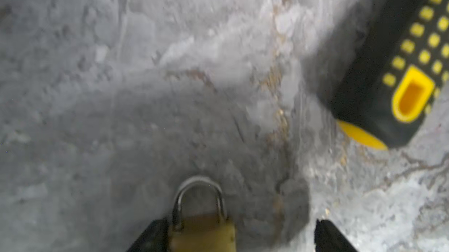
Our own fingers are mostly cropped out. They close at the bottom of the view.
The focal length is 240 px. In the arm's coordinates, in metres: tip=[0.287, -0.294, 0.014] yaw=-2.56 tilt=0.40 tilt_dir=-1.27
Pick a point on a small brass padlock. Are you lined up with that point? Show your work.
Small brass padlock: pixel (202, 235)
Going straight down, the gripper lands at: (239, 228)
Error right in the picture ≈ -0.015 m
Error up in the picture ≈ 0.006 m, after correcting for the viewing angle (in raw pixels, the point is below the landing spot)
Picture right, in the arm's axes = (cos(yaw), sin(yaw)) = (cos(-2.56), sin(-2.56)) = (-0.836, -0.549)
Picture up, in the arm's axes = (-sin(yaw), cos(yaw)) = (0.549, -0.836)
Move = error right × picture right + error up × picture up = -0.015 × (-0.836, -0.549) + 0.006 × (0.549, -0.836) = (0.016, 0.003) m
Goal = tip + move = (0.287, -0.294) + (0.016, 0.003) = (0.303, -0.291) m
Length of the move = √(0.016² + 0.003²) = 0.016 m
Lined up (within 0.02 m)? 0.016 < 0.02, so yes
